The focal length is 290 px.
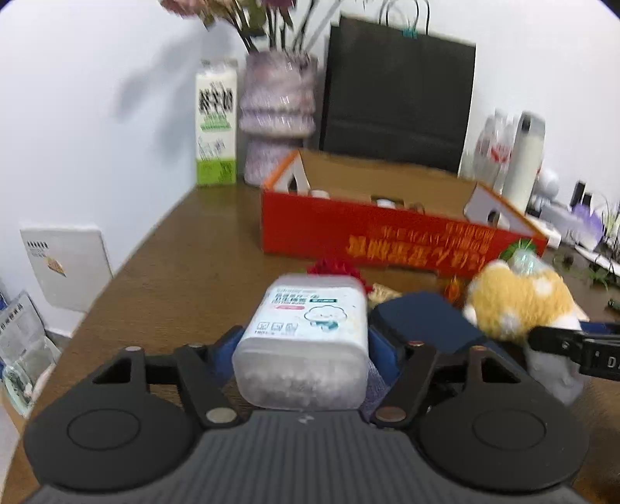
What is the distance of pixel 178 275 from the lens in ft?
0.854

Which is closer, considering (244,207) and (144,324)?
(144,324)

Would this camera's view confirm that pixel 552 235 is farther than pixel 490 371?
Yes

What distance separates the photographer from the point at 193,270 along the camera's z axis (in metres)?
0.269

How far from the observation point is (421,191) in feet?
1.528

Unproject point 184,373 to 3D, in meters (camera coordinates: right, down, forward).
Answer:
(-0.038, 0.035, 0.078)

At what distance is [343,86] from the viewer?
411mm

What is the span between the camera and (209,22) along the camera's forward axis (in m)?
0.297

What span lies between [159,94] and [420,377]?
0.672 meters

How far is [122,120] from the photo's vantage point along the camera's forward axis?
511mm

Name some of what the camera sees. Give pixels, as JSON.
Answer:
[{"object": "cotton-swab tub", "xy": [306, 333]}]

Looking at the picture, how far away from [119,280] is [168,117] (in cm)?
44.6

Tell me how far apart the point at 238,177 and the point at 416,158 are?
0.336 m

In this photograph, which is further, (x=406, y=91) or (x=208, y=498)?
(x=406, y=91)

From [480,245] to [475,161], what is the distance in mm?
421

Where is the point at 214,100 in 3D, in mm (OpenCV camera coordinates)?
(-159, -269, 421)

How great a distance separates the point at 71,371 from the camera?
5.75 inches

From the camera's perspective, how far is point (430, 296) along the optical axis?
0.665 feet
